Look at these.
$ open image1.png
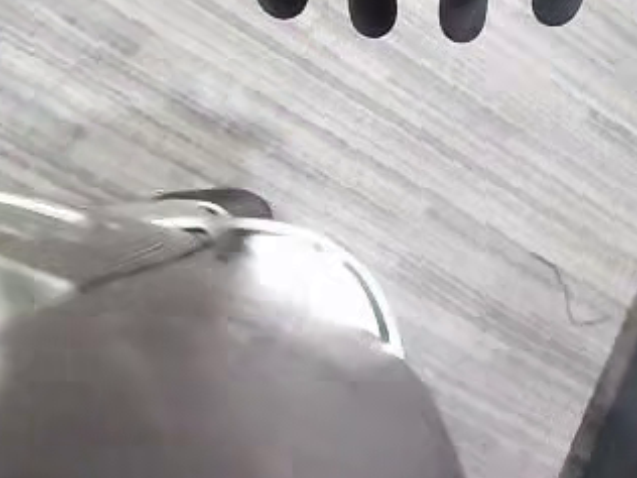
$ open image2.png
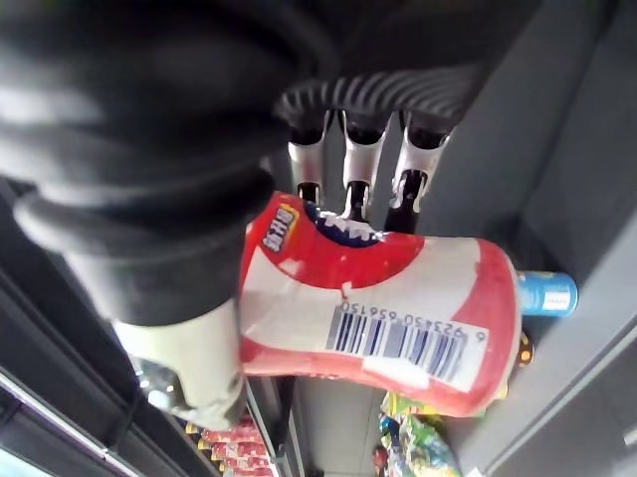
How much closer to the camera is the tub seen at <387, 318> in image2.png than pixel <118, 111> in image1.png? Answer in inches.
19.7 inches
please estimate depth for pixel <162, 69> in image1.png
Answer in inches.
23.4 inches
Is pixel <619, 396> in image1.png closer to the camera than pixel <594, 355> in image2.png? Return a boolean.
false
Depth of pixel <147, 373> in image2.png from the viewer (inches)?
2.9 inches
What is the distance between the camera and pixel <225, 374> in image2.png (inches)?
3.2 inches
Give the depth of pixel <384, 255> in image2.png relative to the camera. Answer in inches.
4.0 inches
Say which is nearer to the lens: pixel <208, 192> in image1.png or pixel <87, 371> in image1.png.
pixel <87, 371> in image1.png
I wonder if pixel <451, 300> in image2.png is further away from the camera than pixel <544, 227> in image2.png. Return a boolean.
false
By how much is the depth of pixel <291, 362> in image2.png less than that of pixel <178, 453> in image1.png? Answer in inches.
1.6 inches
